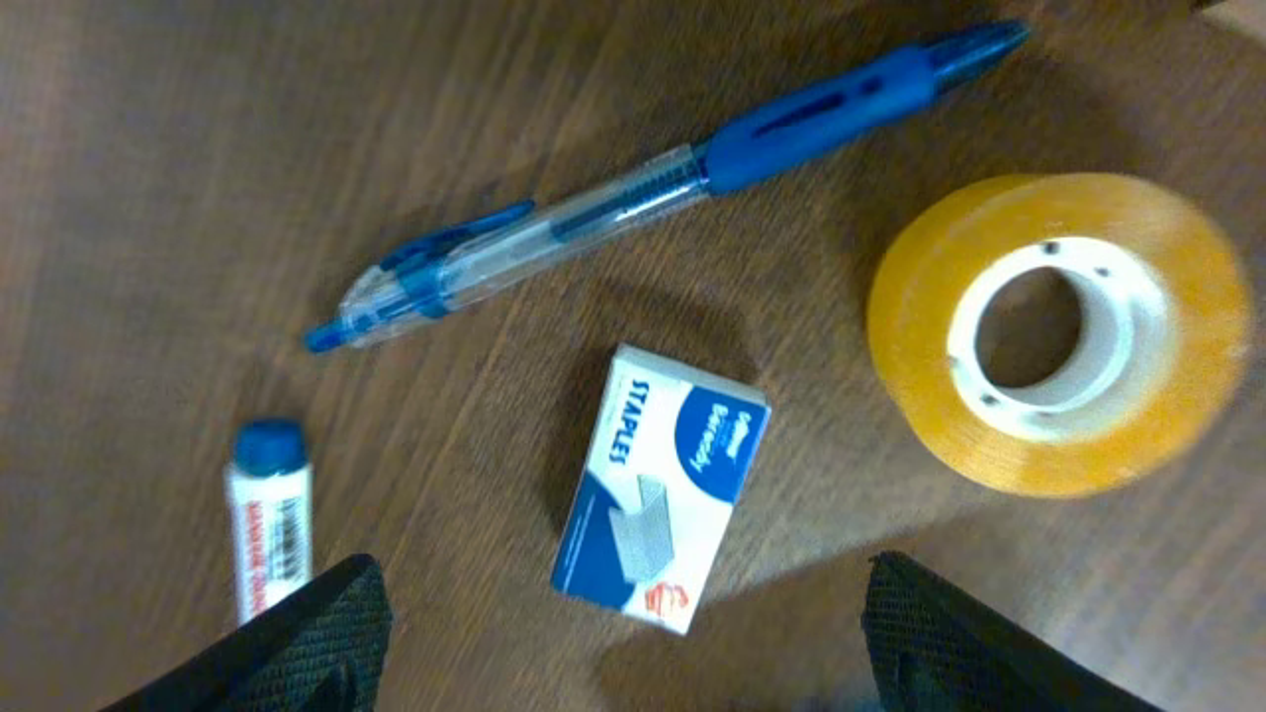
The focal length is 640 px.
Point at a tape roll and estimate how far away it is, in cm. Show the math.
Location: (1053, 438)
Endpoints: (1058, 177), (1058, 495)
Size in the image = 495 - 177 = 318 px
Real size ≈ 5.5 cm
Depth = focal length * real size / size in the image = 640 * 5.5 / 318 = 11.1 cm
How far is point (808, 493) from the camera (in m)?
0.139
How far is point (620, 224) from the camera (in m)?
0.121
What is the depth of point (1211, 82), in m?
0.111
